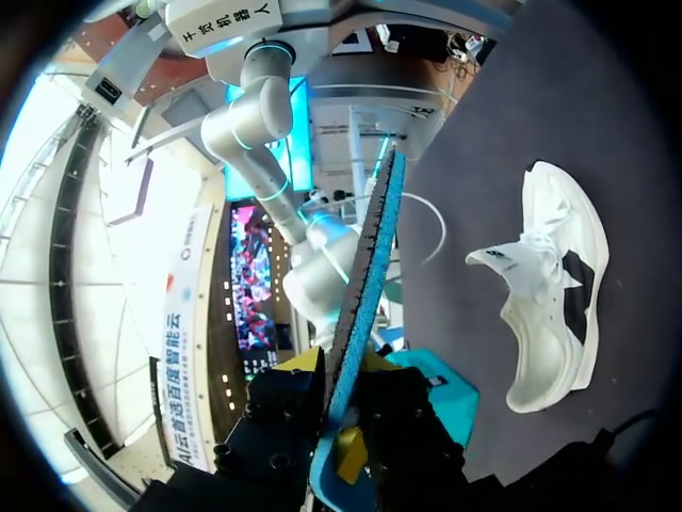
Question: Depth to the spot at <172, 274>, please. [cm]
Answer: About 441.3 centimeters

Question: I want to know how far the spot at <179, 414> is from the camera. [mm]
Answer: About 3607 millimeters

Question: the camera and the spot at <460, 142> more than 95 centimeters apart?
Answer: No

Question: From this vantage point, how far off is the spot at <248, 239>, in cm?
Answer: About 598.3 centimeters

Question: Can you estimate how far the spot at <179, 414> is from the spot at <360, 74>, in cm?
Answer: About 719.3 centimeters

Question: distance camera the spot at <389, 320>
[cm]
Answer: About 268.5 centimeters

